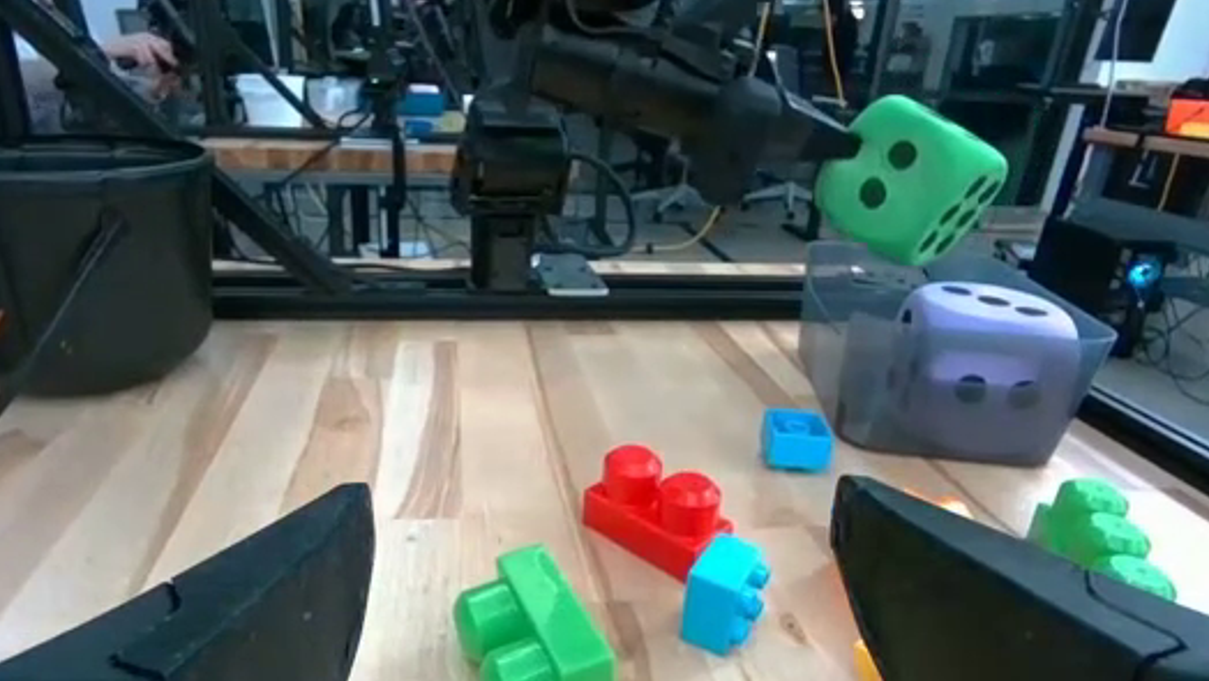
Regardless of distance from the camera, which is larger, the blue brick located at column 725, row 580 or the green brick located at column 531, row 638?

the green brick

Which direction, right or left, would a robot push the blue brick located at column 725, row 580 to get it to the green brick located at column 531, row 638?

left

